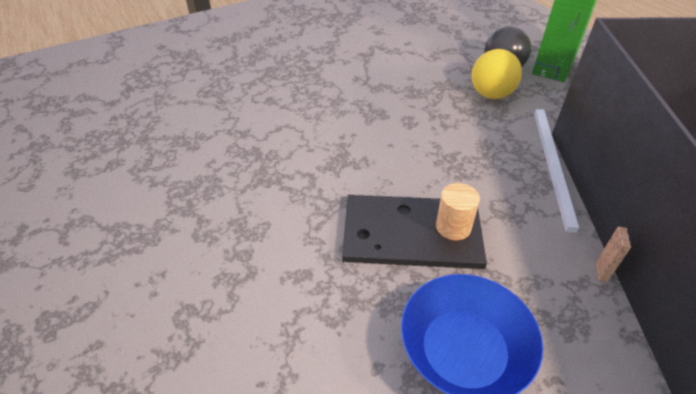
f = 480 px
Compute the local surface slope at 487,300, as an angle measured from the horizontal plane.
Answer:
52°
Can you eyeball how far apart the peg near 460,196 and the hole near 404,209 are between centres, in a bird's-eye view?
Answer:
0.056 m
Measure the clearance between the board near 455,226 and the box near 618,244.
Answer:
0.109 m
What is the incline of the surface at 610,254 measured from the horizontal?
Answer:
90°
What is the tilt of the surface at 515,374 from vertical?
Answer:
39°
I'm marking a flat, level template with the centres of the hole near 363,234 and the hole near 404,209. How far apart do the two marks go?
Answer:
0.056 m
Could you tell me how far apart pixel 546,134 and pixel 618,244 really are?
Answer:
0.216 m
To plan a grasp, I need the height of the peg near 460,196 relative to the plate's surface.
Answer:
0.046 m
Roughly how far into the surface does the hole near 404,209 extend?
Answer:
0.004 m
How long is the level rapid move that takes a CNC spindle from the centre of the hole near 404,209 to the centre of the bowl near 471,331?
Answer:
0.163 m
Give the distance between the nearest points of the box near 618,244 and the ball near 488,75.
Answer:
0.266 m
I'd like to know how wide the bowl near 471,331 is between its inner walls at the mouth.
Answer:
0.113 m
